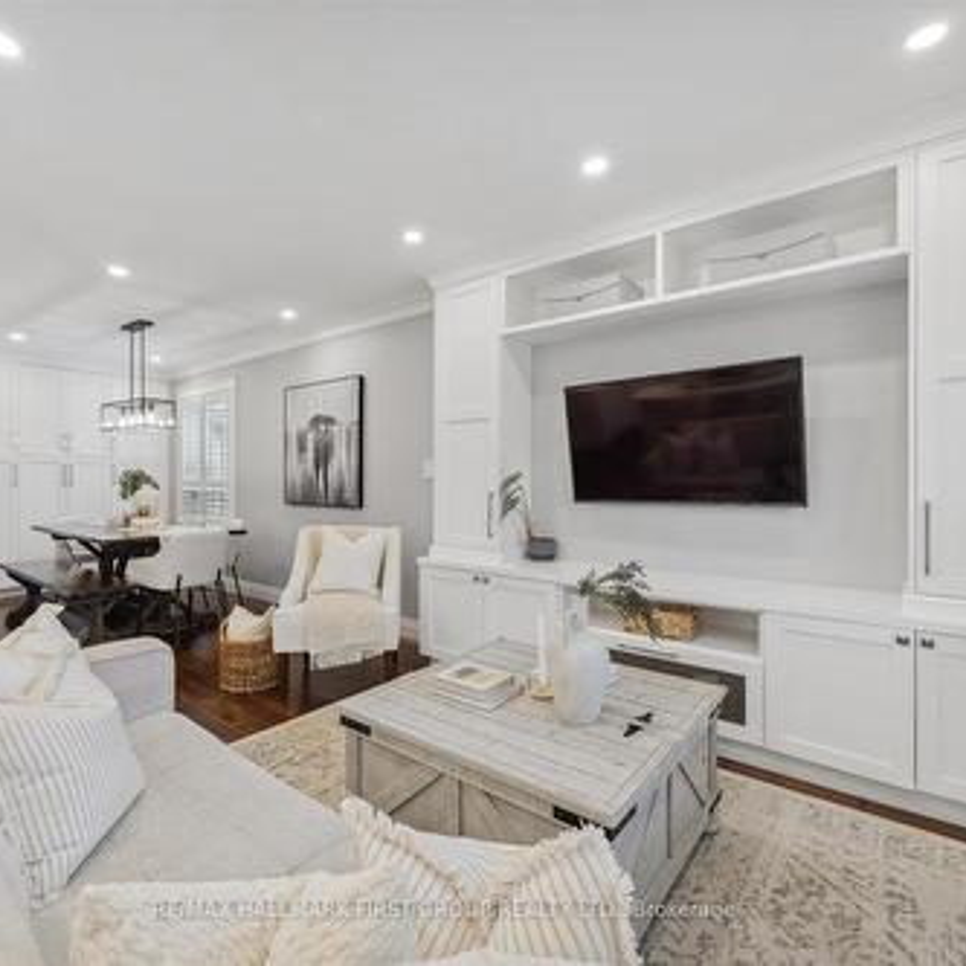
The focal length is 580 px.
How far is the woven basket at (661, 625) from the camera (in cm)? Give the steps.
Edge pixels: (623, 619), (699, 623)
Real span ≈ 35.7 cm
Span in pixels = √((699 − 623)² + (623 − 619)²) = 76 px
Distance from the camera = focal length × real span / span in pixels = 580 × 35.7 / 76 = 272.4 cm
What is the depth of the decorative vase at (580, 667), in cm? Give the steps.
Edge pixels: (575, 612), (584, 724)
Real span ≈ 32.7 cm
Span in pixels = √((584 − 575)² + (724 − 612)²) = 112 px
Distance from the camera = focal length × real span / span in pixels = 580 × 32.7 / 112 = 169.3 cm
